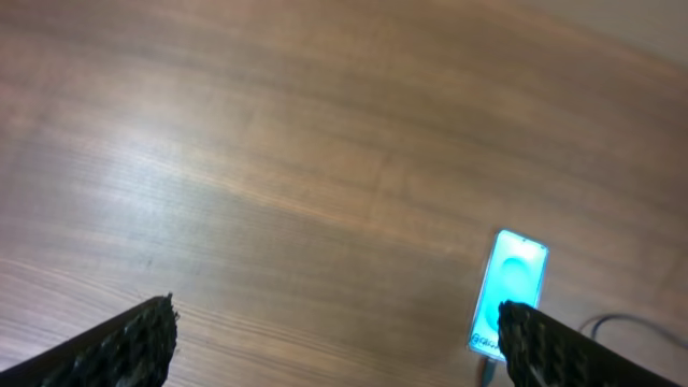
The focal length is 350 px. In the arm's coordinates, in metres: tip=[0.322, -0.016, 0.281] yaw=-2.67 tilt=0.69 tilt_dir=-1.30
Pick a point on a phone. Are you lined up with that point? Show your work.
Phone: pixel (514, 272)
Spot straight below the gripper: (299, 282)
Gap right in the image ≈ 0.257 m
Gap up in the image ≈ 0.013 m
Image right, in the arm's axes = (cos(yaw), sin(yaw)) = (cos(-2.67), sin(-2.67)) = (-0.891, -0.454)
Image up, in the arm's axes = (-sin(yaw), cos(yaw)) = (0.454, -0.891)
Move = gap right × image right + gap up × image up = 0.257 × (-0.891, -0.454) + 0.013 × (0.454, -0.891) = (-0.223, -0.128) m
Target = tip + move = (0.322, -0.016) + (-0.223, -0.128) = (0.099, -0.144) m
Distance to move = √((-0.223)² + (-0.128)²) = 0.257 m
Lined up (within 0.02 m)? 0.257 ≥ 0.02, so no
